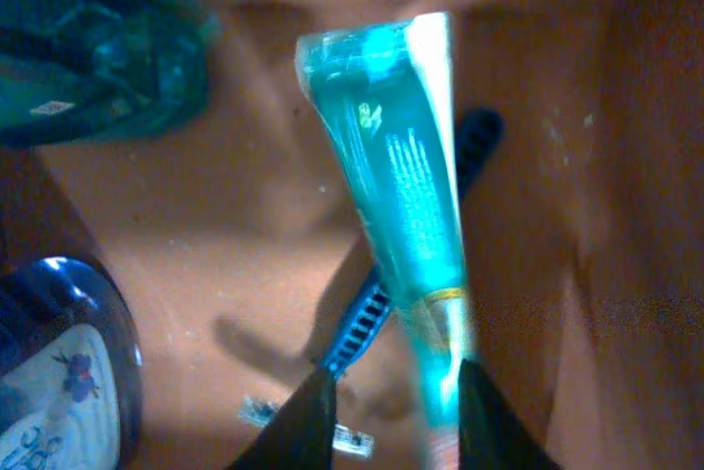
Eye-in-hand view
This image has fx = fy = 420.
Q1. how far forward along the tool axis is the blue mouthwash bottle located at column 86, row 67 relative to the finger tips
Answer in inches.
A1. 0.8 inches more.

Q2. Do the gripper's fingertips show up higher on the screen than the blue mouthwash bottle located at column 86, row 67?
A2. No.

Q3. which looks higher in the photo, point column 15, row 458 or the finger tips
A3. The finger tips are higher in the photo.

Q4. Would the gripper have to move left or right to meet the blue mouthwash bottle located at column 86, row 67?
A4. Left for the blue mouthwash bottle located at column 86, row 67.

